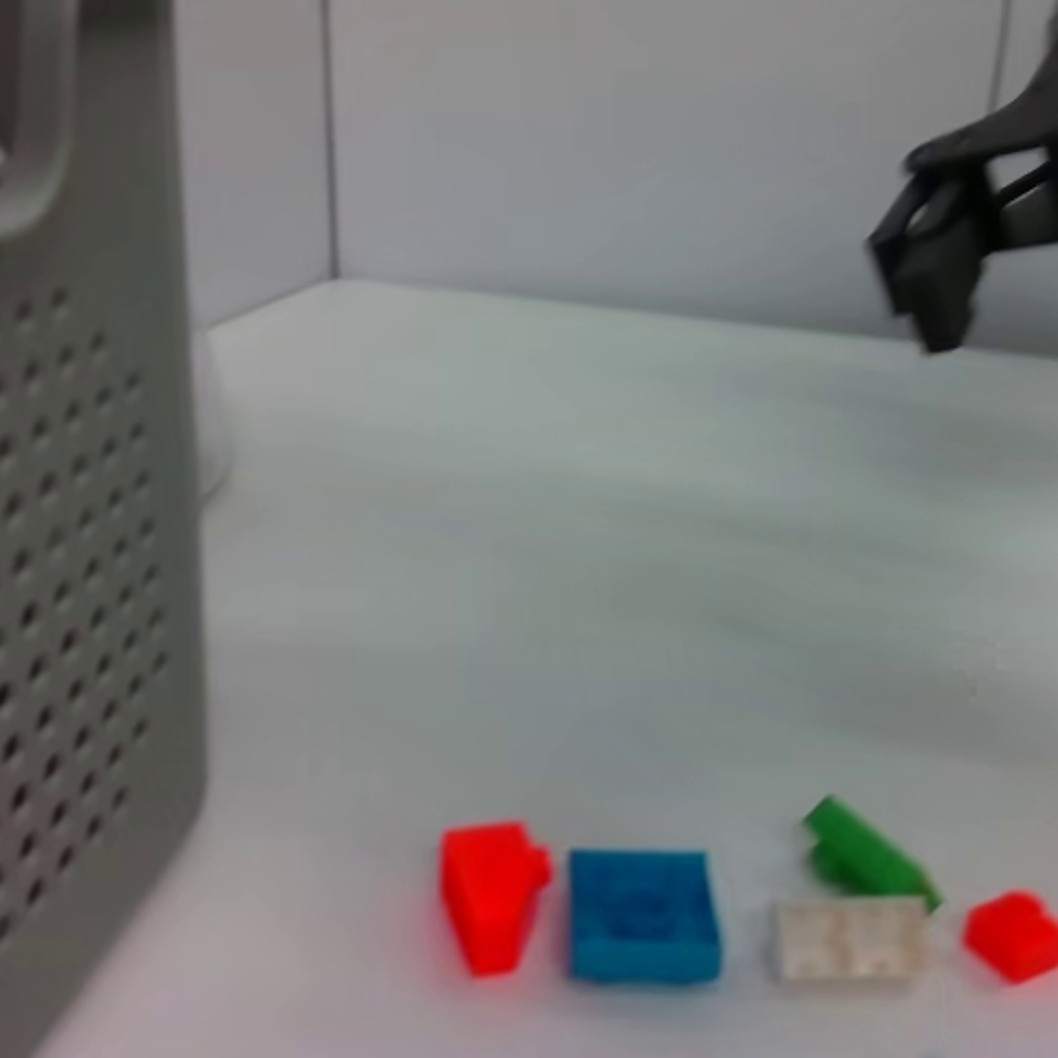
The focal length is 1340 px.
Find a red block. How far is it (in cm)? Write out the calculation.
Pixel: (497, 871)
Edge pixels: (495, 825), (495, 973)
Span in the image = 973 - 825 = 148 px
Actual span ~ 3.4 cm
Distance from the camera = focal length * actual span / span in the image = 1340 * 3.4 / 148 = 30.8 cm
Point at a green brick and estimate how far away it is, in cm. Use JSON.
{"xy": [854, 858], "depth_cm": 30.8}
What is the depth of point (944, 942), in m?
0.301
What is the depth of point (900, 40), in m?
0.748
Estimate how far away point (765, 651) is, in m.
0.424
